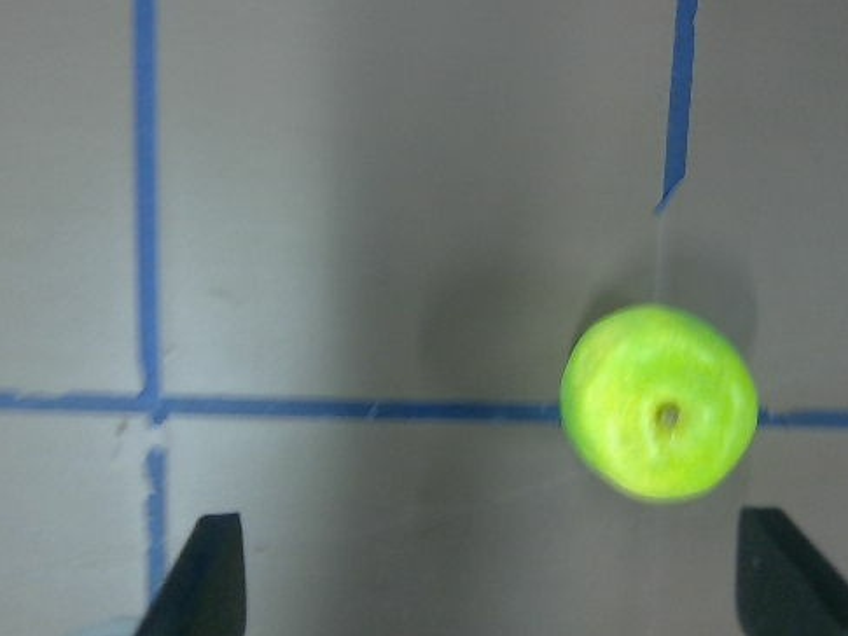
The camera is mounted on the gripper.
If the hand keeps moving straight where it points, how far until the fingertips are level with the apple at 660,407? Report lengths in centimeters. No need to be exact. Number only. 16
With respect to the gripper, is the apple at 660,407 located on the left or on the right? right
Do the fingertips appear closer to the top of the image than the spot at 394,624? yes
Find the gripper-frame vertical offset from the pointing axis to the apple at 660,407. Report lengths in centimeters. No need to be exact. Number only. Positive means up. -3
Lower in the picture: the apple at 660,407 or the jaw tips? the jaw tips
